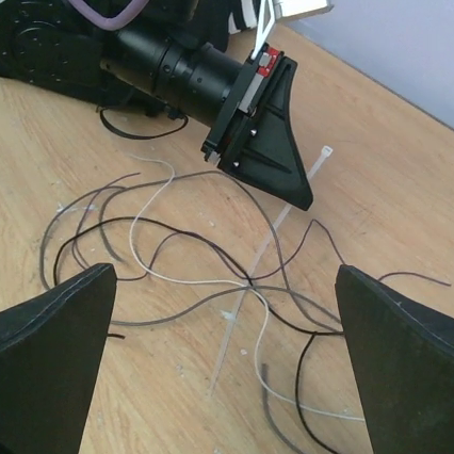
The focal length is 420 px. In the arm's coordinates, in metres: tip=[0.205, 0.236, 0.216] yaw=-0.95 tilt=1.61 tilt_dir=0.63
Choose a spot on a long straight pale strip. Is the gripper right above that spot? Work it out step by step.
Long straight pale strip: pixel (225, 342)
Spot straight below the gripper: (208, 442)
Gap right in the picture ≈ 0.010 m
Gap up in the picture ≈ 0.078 m
Picture right, in the arm's axes = (cos(yaw), sin(yaw)) = (cos(-0.95), sin(-0.95)) = (0.582, -0.813)
Picture up, in the arm's axes = (-sin(yaw), cos(yaw)) = (0.813, 0.582)
Move = gap right · picture right + gap up · picture up = 0.010 · (0.582, -0.813) + 0.078 · (0.813, 0.582) = (0.069, 0.037) m
Target = tip + move = (0.205, 0.236) + (0.069, 0.037) = (0.274, 0.273) m
Distance to move = √(0.069² + 0.037²) = 0.078 m
Lined up (within 0.02 m)? 0.078 ≥ 0.02, so no
